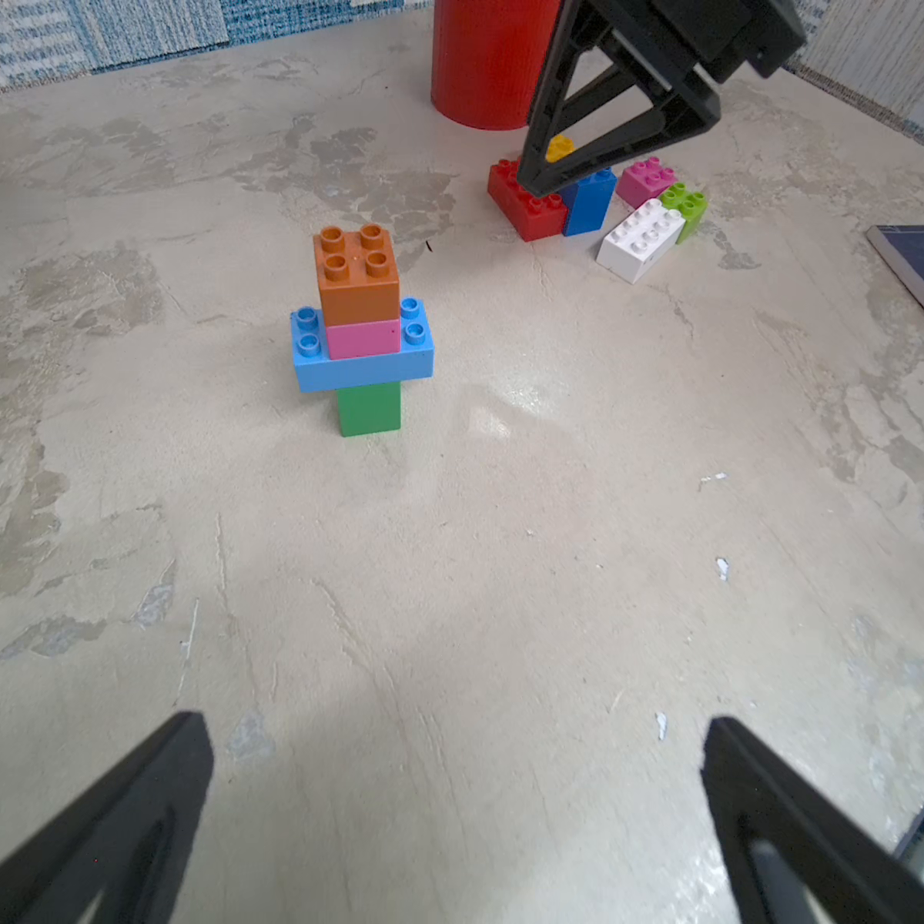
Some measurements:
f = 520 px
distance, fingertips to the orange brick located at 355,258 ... 0.164 m
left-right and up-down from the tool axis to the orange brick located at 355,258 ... left 0.042 m / up 0.059 m
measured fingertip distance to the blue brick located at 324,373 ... 0.165 m
